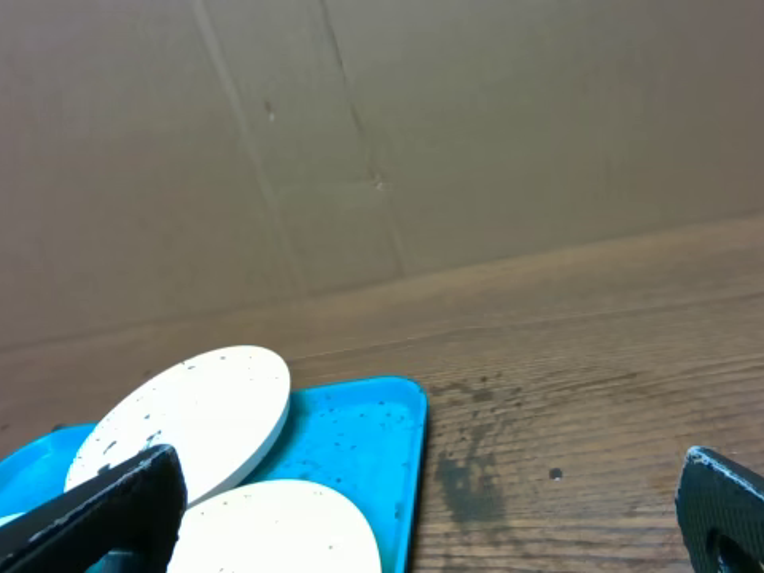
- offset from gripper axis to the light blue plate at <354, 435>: Left by 0.06 m, down by 0.20 m
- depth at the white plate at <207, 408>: 0.46 m
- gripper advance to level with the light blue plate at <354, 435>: 0.24 m
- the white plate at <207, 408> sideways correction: Left by 0.20 m
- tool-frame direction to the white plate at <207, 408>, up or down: Down
